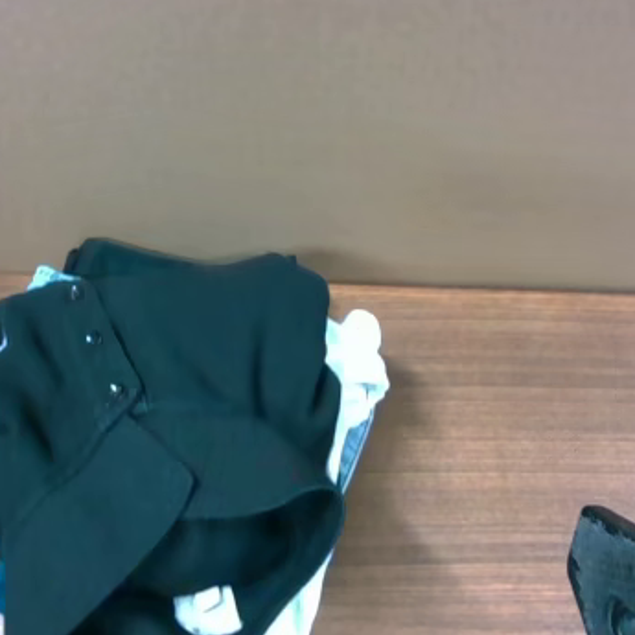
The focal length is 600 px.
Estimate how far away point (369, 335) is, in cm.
41.2
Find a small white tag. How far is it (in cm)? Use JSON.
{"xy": [205, 610], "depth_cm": 29.6}
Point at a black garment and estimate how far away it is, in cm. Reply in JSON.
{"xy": [157, 387], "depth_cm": 32.2}
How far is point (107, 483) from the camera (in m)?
0.30
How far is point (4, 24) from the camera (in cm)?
34.2
